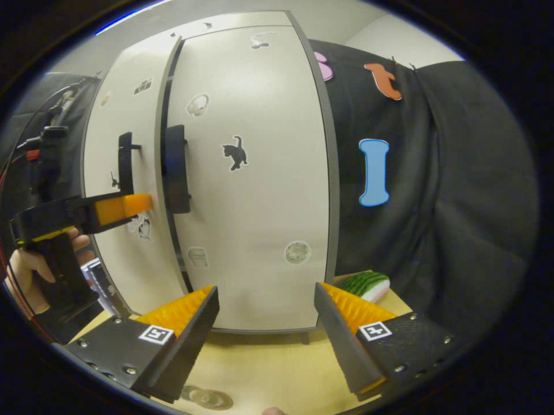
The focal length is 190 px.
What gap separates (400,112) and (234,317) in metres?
1.047

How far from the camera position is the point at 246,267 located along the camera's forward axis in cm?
29.9

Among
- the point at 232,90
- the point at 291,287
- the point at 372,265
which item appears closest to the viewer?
the point at 232,90

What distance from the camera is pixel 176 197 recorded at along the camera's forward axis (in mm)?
230

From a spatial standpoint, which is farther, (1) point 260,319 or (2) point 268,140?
(1) point 260,319

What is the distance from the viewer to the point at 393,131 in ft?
1.982

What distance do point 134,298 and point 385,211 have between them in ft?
3.033

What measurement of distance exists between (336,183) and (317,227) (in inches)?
3.26

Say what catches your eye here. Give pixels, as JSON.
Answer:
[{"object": "pale desk", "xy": [263, 369]}]

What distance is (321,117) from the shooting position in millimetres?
248

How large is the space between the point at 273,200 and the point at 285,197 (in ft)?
0.058

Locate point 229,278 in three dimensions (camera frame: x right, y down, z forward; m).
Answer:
(-0.085, 0.147, 0.304)

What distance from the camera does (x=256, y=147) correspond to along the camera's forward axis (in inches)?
10.10

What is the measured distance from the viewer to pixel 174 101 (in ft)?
0.757

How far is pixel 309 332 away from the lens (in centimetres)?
43.3

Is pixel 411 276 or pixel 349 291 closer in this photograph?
pixel 349 291

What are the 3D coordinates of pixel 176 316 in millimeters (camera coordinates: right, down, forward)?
(-61, 77, 82)

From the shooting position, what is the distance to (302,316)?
13.19 inches
